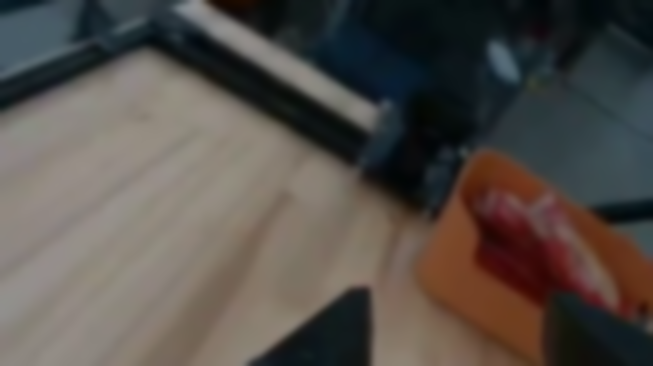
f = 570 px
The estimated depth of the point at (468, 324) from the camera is sixty-two centimetres.
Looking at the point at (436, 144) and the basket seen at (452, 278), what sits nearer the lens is the basket seen at (452, 278).
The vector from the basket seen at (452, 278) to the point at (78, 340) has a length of thirty-four centimetres.
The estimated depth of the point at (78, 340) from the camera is forty-three centimetres.
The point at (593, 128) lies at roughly three hundred ninety centimetres from the camera.
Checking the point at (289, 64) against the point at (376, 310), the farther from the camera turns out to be the point at (289, 64).
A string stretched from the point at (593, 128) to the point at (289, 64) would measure three hundred fifty-nine centimetres.
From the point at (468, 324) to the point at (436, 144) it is twenty-four centimetres.
